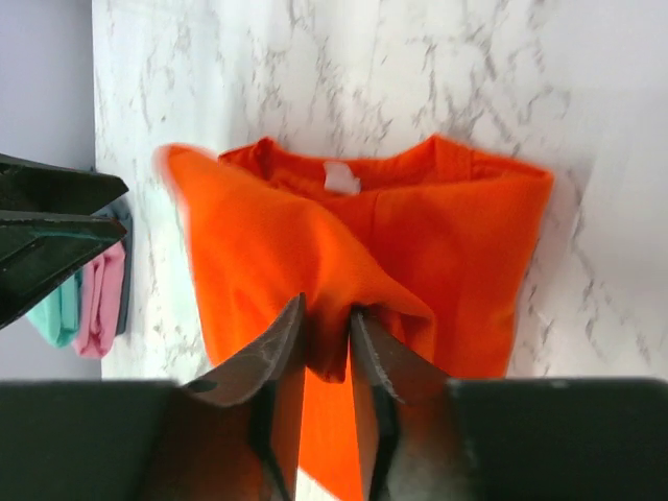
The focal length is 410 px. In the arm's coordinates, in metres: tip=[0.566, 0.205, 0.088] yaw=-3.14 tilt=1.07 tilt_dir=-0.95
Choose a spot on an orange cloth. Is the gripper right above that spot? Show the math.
Orange cloth: pixel (430, 247)
Going straight down, the gripper lands at: (326, 308)
Gap right in the picture ≈ 0.009 m
Gap up in the picture ≈ 0.020 m
Picture right, in the arm's axes = (cos(yaw), sin(yaw)) = (cos(-3.14), sin(-3.14)) = (-1.000, -0.002)
Picture up, in the arm's axes = (-sin(yaw), cos(yaw)) = (0.002, -1.000)
Move = gap right × picture right + gap up × picture up = 0.009 × (-1.000, -0.002) + 0.020 × (0.002, -1.000) = (-0.009, -0.020) m
Goal = tip + move = (0.566, 0.205) + (-0.009, -0.020) = (0.557, 0.185) m
Distance to move = √((-0.009)² + (-0.020)²) = 0.022 m
Lined up (within 0.02 m)? 0.022 ≥ 0.02, so no
